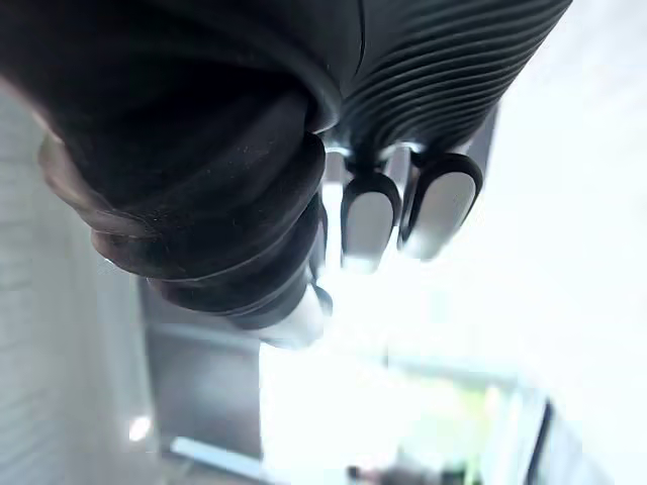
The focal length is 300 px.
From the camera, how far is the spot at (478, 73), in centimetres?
It's 6.9 cm away.
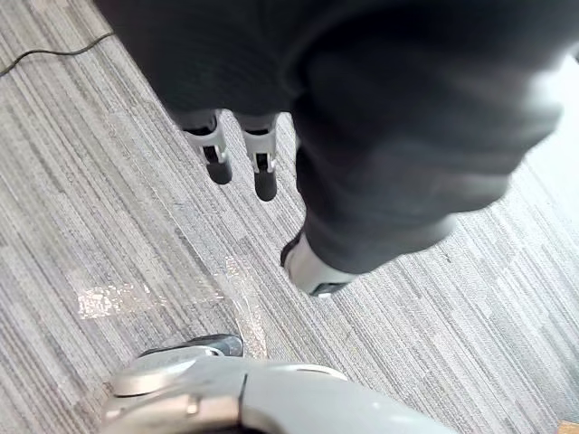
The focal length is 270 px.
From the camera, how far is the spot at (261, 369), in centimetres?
It's 17.3 cm away.
